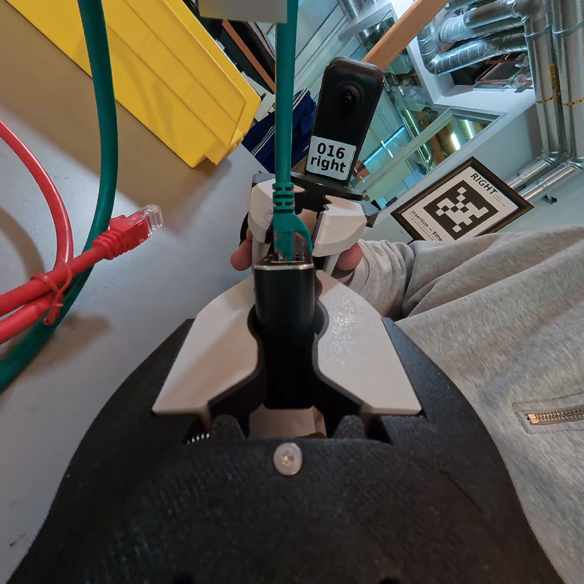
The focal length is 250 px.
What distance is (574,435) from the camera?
0.604 ft

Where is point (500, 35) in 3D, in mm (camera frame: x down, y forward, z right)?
(-2442, 2335, 1990)

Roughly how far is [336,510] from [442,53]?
4.688m

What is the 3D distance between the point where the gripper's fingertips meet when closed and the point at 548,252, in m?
0.334

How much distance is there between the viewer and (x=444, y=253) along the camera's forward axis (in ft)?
1.217

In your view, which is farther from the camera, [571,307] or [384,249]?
[384,249]

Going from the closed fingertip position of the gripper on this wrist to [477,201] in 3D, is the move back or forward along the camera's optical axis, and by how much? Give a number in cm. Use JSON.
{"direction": "forward", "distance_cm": 63.3}

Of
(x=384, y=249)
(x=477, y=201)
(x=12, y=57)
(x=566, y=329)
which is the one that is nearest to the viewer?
(x=12, y=57)

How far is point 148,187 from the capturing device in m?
0.216

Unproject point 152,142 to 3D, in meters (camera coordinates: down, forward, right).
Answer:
(-0.162, 0.266, -0.152)

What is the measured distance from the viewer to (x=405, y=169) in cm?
414.9

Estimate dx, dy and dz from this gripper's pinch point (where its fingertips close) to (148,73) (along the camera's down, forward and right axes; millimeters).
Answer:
(-206, 97, -140)

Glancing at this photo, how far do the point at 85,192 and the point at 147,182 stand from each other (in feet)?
0.218

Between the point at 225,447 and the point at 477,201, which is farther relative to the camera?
the point at 477,201

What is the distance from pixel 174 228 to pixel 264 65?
5.243ft

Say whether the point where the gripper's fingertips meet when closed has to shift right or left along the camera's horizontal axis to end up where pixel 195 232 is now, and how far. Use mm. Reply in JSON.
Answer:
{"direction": "left", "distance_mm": 90}

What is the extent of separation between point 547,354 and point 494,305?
67 millimetres

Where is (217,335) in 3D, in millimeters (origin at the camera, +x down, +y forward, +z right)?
(15, 86, -26)

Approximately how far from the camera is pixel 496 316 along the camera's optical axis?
0.266 m

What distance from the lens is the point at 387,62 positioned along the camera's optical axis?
224.2 centimetres

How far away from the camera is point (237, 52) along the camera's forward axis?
1.285 m

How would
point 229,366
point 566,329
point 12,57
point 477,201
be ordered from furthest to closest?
1. point 477,201
2. point 566,329
3. point 12,57
4. point 229,366

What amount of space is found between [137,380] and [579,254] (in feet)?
1.299

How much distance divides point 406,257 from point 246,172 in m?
0.335

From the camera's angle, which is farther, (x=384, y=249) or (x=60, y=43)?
(x=384, y=249)

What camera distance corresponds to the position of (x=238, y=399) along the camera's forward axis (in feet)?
0.224

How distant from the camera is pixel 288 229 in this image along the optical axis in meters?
0.093
